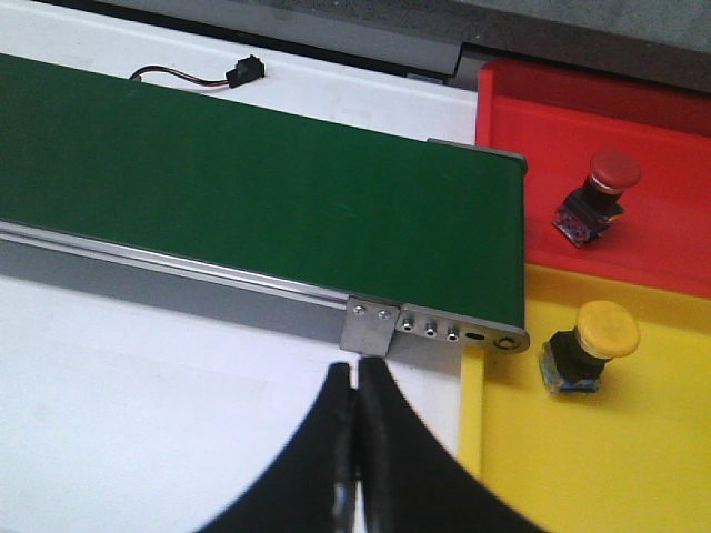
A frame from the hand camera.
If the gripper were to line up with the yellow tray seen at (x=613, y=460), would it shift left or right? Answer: right
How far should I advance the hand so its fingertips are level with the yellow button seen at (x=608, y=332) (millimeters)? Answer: 194 mm
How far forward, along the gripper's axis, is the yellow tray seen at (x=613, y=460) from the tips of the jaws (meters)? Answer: 0.191 m
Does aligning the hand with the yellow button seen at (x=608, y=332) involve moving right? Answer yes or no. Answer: yes
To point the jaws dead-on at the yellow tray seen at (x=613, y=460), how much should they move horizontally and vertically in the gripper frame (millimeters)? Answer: 165 mm to the right, 180 mm down
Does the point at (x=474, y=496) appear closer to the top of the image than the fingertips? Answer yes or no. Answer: no
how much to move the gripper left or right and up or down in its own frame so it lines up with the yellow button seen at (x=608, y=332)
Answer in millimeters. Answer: 148 mm to the right, 89 mm down
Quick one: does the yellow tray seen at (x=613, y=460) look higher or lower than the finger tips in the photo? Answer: lower
